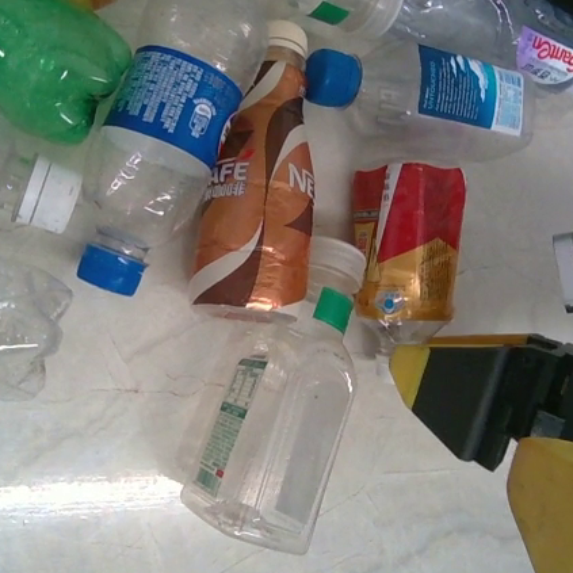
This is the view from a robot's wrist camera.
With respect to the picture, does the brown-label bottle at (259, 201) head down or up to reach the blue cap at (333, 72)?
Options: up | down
up
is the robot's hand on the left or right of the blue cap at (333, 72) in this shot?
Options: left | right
left
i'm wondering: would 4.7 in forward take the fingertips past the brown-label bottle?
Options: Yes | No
No
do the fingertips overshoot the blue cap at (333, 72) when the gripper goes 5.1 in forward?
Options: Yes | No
No
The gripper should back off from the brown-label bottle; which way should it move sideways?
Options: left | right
left
